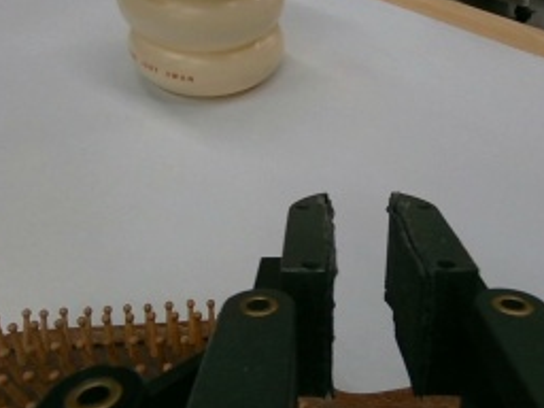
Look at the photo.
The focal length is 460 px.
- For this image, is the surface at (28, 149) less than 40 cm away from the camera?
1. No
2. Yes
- 2
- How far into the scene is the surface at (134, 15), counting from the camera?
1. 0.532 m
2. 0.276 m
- 2
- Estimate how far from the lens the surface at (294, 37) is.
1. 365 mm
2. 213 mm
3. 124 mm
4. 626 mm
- 1
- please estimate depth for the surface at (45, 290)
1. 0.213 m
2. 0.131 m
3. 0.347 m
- 1
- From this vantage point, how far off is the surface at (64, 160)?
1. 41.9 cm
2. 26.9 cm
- 2
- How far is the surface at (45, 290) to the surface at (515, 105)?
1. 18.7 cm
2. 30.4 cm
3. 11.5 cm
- 2
